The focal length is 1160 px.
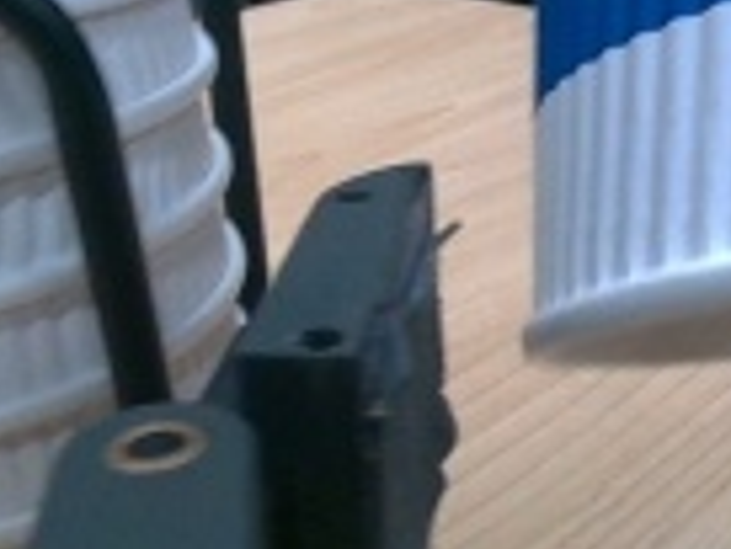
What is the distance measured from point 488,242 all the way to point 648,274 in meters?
0.249

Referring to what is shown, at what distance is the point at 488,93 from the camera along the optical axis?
1.601 feet

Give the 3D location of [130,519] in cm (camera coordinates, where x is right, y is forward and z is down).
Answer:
(-1.3, 7.2, 1.4)

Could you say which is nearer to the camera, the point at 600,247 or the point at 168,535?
the point at 168,535

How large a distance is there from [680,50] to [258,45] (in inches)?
19.70

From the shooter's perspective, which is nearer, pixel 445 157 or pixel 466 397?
pixel 466 397

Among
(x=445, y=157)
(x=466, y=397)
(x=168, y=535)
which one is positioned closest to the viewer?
(x=168, y=535)

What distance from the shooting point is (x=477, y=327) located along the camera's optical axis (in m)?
0.303

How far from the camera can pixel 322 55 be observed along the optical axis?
558mm

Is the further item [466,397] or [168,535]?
[466,397]

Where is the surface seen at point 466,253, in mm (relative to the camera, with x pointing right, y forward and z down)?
(31, 347, -6)

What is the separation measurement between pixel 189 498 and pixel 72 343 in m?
0.073

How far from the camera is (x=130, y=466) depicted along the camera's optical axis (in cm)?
7.8

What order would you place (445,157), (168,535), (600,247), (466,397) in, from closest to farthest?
(168,535) < (600,247) < (466,397) < (445,157)

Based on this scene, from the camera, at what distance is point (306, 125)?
0.467 metres

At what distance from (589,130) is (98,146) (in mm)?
51

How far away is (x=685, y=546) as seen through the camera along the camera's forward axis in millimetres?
214

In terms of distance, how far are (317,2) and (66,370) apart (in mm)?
542

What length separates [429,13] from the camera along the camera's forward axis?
62.6 centimetres

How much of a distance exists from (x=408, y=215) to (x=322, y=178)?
310mm

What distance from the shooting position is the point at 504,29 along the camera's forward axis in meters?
0.585

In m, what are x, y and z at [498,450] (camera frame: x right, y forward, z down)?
(0.030, 0.252, 0.038)

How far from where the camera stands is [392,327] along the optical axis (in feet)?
0.293
